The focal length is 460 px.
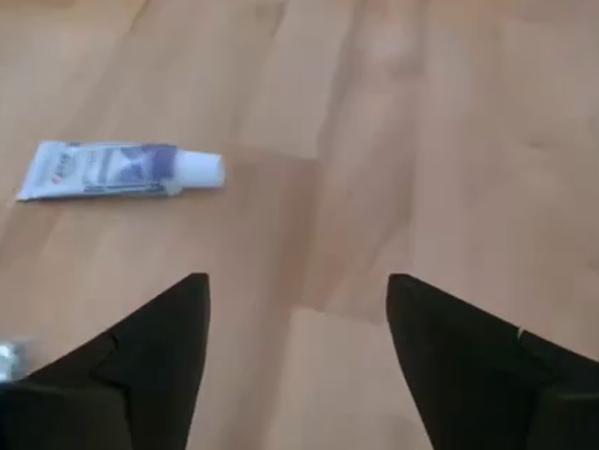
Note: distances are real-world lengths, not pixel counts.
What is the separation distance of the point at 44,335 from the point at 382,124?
0.193 m

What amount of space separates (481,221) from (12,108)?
25.4 centimetres

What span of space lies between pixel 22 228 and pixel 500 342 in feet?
0.683

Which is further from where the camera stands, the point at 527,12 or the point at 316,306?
the point at 527,12

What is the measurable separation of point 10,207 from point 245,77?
0.143 metres

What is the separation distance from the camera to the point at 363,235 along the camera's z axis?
0.218m

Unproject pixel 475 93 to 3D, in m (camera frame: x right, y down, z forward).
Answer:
(0.100, -0.075, 0.270)

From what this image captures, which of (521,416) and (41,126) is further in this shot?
(41,126)

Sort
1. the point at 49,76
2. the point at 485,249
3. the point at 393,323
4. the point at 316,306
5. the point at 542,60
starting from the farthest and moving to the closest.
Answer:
1. the point at 542,60
2. the point at 49,76
3. the point at 485,249
4. the point at 316,306
5. the point at 393,323

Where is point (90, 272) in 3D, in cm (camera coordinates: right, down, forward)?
(-9.3, 2.1, 19.7)

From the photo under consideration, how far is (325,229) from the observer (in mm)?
218

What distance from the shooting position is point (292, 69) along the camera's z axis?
270 millimetres

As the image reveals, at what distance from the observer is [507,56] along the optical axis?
289mm

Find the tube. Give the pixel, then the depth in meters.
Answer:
(121, 171), 0.205 meters

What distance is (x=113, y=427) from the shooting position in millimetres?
54

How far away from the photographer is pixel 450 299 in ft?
0.300

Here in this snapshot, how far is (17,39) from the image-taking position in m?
0.268

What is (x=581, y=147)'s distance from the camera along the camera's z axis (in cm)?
25.5
